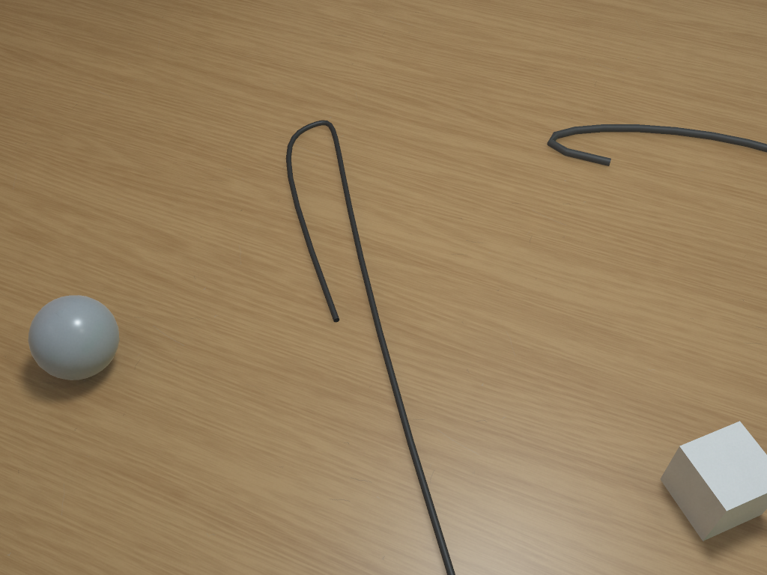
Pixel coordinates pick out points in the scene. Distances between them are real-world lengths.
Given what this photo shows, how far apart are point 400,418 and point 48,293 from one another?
0.211 meters

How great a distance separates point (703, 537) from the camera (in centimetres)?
34.4

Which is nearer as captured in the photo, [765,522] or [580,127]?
[765,522]

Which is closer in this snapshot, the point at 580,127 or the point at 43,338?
the point at 43,338

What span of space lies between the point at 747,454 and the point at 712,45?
1.195 ft

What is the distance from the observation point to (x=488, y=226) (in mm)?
468

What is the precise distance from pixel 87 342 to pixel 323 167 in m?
0.193

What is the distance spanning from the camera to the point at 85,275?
1.464 feet

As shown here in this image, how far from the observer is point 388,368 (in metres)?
0.400

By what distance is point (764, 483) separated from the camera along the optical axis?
0.328 m

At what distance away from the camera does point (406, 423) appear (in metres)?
0.380

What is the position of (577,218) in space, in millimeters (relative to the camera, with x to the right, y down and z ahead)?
(117, -41, 471)

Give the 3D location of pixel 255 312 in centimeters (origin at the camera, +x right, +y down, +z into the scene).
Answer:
(-7.0, 1.4, 42.8)

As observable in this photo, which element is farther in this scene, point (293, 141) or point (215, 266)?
point (293, 141)

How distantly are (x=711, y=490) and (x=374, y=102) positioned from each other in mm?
336

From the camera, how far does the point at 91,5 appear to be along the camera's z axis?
0.626 meters

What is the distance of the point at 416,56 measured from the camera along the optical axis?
579 mm
